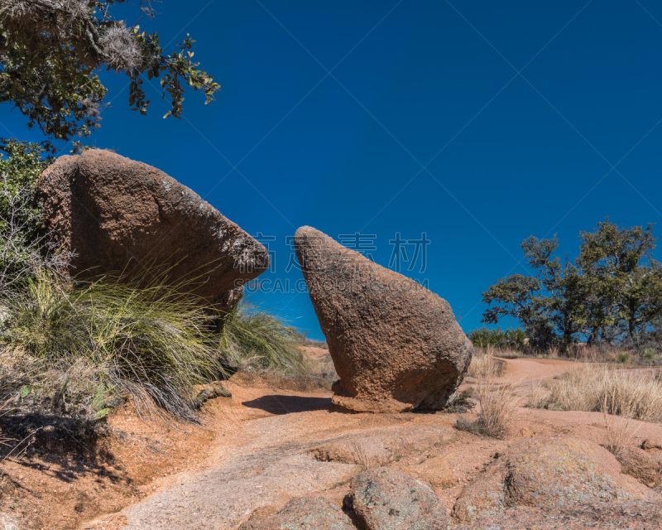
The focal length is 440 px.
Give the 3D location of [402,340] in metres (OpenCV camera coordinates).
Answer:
(0.73, 0.77, 4.47)

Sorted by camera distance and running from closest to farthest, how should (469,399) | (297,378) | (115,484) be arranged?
(115,484)
(469,399)
(297,378)

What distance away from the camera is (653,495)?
2346 mm

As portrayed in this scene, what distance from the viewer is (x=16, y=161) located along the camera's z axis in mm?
5832

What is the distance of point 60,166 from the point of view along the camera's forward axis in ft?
15.4

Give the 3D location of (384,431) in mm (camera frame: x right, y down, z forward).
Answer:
(455, 1422, 3734)

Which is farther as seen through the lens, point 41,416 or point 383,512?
point 41,416

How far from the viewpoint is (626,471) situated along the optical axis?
2.81 meters

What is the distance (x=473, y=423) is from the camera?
388 cm

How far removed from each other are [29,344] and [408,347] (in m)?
3.40

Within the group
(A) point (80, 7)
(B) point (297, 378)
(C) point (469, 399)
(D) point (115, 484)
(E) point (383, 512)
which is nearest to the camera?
(E) point (383, 512)

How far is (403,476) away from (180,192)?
341 cm

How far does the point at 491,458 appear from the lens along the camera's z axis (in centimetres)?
295

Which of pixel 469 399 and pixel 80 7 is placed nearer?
pixel 80 7

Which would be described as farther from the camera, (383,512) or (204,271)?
(204,271)

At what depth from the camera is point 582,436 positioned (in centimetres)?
347

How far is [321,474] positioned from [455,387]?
2456 mm

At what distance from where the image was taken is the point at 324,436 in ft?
13.0

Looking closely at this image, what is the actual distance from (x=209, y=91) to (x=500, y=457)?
411cm

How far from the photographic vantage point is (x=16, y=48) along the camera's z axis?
17.8ft

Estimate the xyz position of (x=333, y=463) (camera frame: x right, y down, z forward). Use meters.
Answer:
(0.01, 1.41, 3.12)

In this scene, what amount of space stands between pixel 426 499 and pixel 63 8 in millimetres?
4431

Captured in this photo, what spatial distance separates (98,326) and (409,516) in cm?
320
